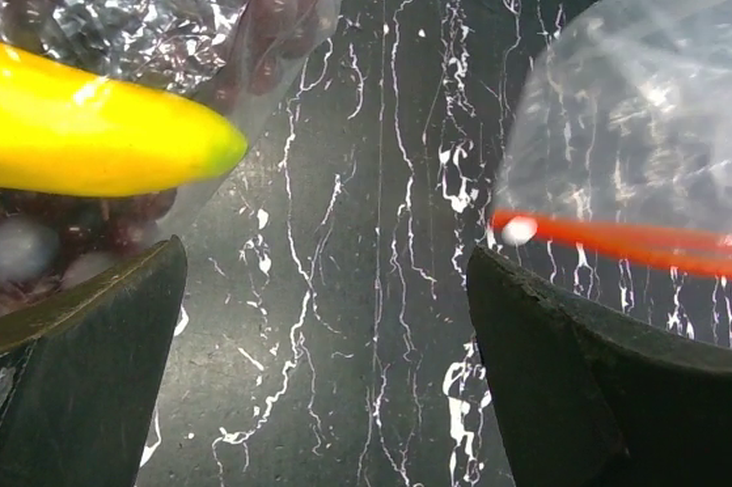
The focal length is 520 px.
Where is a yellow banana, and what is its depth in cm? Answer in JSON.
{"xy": [11, 119], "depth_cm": 11.8}
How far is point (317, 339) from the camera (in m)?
0.260
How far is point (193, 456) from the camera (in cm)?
22.6
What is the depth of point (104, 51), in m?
0.131
